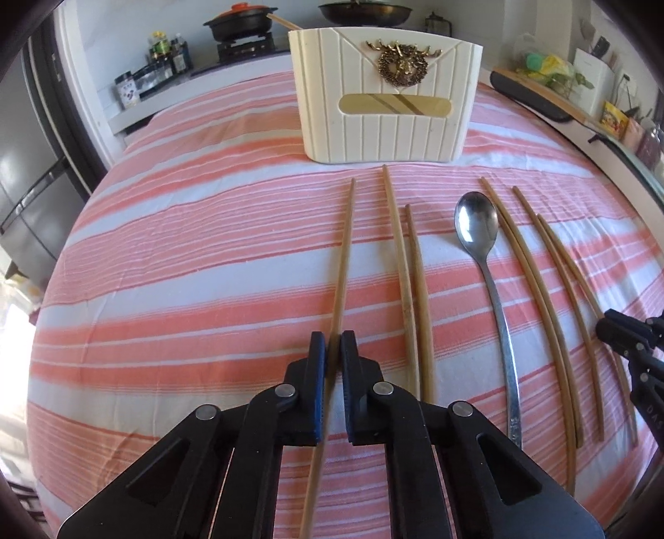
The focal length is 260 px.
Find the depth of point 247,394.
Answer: Roughly 112mm.
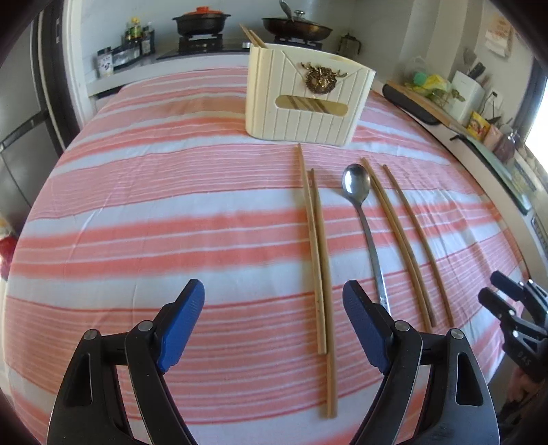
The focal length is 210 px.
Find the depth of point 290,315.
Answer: Roughly 137mm.
